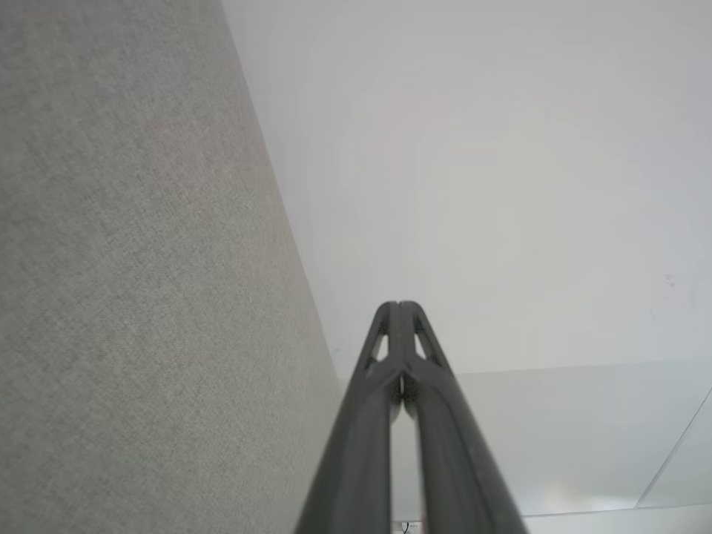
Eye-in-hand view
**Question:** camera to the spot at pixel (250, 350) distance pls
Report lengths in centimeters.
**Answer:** ~29.0cm

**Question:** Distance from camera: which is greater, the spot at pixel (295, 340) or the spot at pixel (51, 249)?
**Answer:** the spot at pixel (295, 340)

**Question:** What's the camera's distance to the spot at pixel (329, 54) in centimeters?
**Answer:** ~46.2cm

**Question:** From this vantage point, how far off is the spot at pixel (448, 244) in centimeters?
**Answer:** ~59.4cm

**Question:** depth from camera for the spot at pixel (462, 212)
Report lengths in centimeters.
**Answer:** ~55.5cm

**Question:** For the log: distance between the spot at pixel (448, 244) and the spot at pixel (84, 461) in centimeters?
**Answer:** ~52.2cm

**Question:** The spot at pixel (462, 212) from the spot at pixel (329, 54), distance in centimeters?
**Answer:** ~29.0cm

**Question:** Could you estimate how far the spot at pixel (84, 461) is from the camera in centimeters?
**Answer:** ~15.9cm

